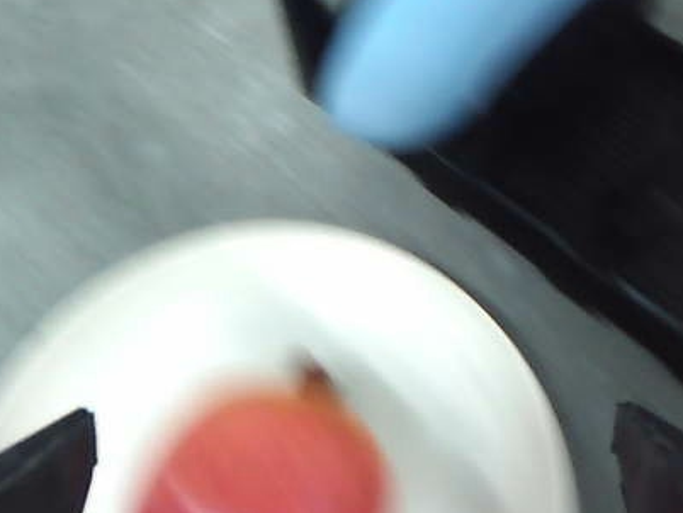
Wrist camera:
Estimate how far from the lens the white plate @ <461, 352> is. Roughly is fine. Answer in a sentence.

The depth is 27 centimetres.

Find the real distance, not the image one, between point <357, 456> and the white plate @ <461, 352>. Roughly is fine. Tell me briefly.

Approximately 5 centimetres.

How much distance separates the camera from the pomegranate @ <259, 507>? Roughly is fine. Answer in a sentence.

That's 23 centimetres.

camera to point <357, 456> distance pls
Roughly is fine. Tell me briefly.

Maybe 24 centimetres.

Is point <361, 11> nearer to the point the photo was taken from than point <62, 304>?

Yes

